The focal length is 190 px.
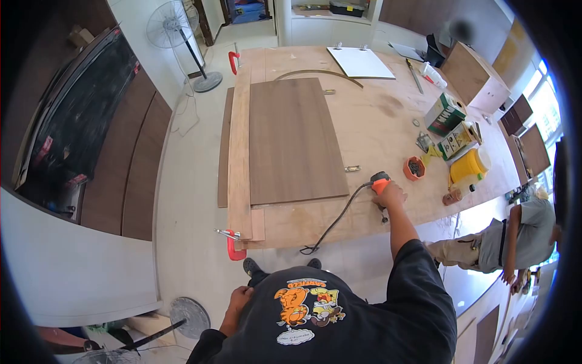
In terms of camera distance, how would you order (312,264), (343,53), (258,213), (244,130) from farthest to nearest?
(312,264)
(343,53)
(244,130)
(258,213)

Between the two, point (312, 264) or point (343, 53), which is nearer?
point (343, 53)

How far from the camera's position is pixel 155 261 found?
1.33 m

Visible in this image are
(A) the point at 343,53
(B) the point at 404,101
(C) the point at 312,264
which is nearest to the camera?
(B) the point at 404,101

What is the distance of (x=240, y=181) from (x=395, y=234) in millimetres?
530

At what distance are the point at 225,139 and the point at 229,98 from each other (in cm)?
25.2

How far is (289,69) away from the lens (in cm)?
90.8

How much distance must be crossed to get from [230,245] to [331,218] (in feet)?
1.17

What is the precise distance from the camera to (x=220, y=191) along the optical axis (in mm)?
657

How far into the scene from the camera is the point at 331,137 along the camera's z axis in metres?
0.72

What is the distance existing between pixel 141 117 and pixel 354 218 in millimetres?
1742

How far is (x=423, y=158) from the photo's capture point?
2.299 feet

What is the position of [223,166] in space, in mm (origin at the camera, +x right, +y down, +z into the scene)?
(-232, -67, 687)

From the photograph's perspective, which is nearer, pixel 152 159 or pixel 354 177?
pixel 354 177

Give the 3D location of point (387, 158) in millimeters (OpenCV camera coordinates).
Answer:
(454, -109, 726)

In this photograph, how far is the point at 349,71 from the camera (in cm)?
89.0

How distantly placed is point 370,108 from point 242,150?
0.66m

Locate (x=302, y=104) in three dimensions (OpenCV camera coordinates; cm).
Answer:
(8.1, -35.6, 78.4)

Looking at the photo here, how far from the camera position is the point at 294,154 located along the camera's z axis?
693mm

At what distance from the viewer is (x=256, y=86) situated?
833 millimetres

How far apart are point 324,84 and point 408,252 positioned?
83.8 cm

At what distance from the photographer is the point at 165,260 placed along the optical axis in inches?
52.38
